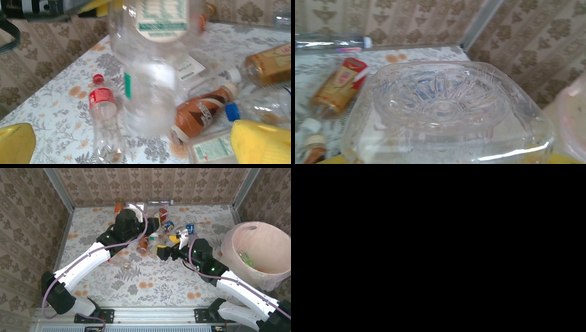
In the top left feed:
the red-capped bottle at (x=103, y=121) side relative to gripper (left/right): left
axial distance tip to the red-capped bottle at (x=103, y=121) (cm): 29
